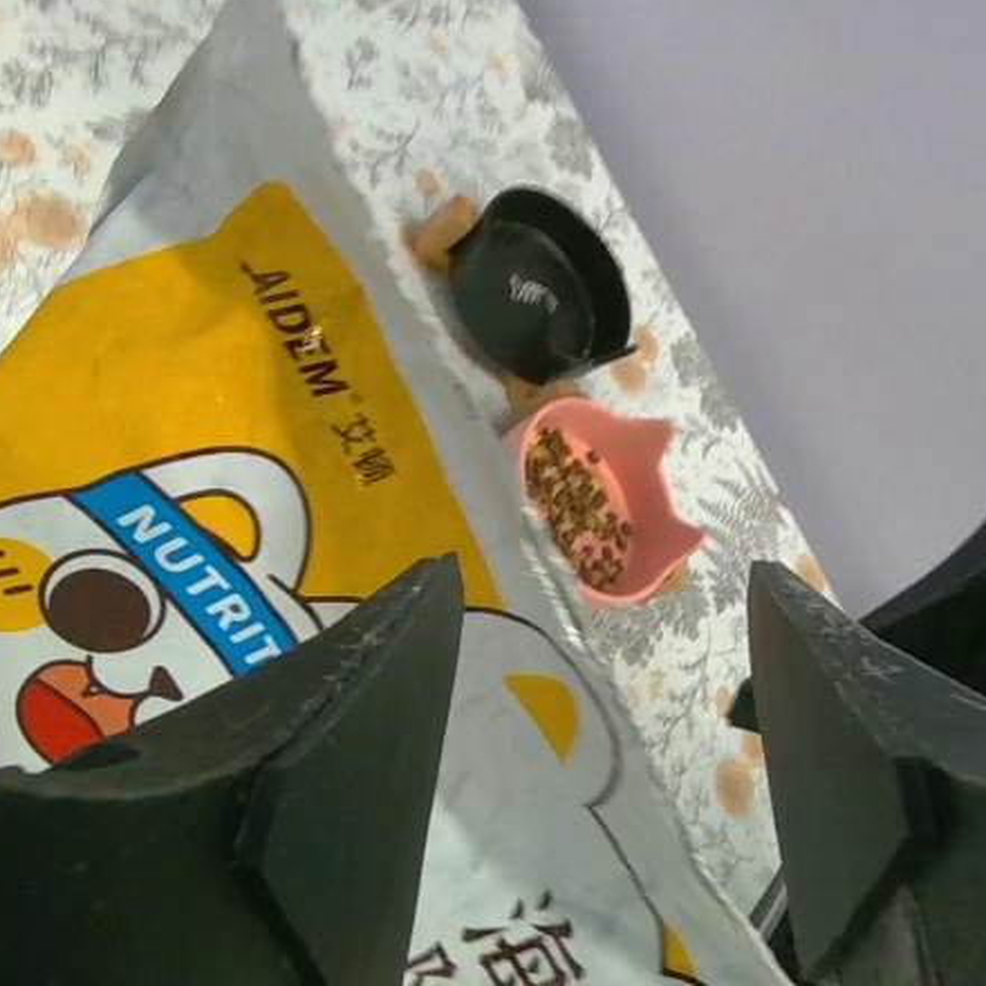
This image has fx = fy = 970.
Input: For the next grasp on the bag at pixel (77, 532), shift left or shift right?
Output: left
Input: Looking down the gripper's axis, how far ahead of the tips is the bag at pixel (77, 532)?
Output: 3.8 centimetres
